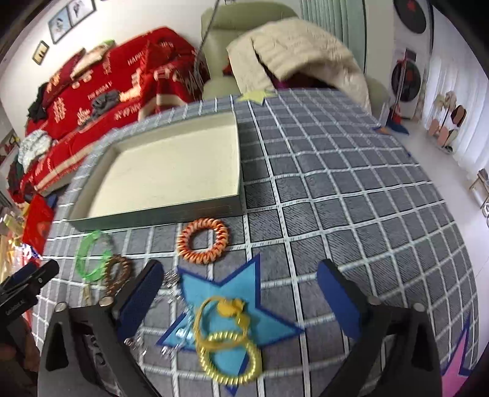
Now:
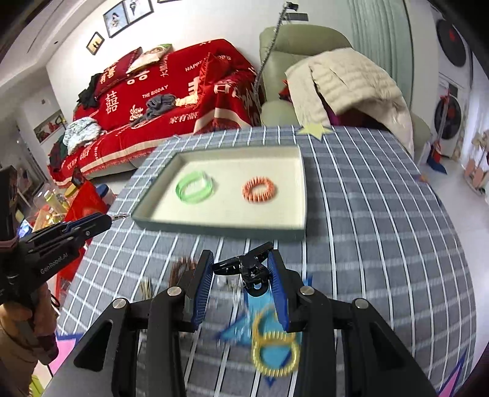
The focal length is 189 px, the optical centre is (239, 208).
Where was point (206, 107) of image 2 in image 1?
[147, 96]
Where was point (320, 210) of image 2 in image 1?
[263, 175]
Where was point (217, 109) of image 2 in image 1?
[158, 96]
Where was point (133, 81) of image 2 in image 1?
[78, 84]
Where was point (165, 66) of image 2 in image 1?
[107, 63]
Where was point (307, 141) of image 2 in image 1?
[246, 107]
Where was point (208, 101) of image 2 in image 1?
[149, 89]
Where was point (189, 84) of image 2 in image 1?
[133, 76]
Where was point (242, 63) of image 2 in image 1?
[185, 48]
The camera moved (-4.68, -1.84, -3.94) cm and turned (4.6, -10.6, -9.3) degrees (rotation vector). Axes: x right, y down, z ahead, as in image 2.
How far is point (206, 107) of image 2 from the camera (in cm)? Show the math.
Match in image 1: (147, 96)
Lens distortion: too large to triangulate
Depth ≈ 92.0 cm
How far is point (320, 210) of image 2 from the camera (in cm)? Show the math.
Match in image 1: (263, 175)
Lens distortion: too large to triangulate
Depth ≈ 27.6 cm
